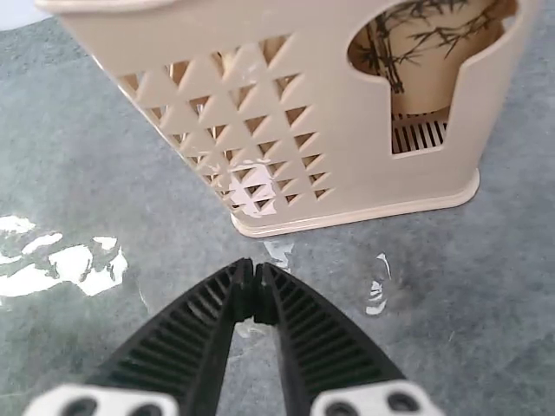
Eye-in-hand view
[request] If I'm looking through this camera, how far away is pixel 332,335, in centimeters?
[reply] 9.7
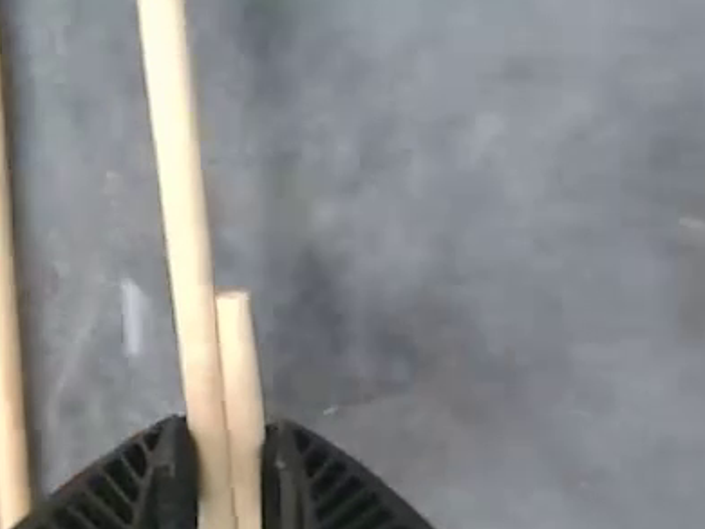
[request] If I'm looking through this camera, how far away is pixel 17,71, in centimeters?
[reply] 11.6
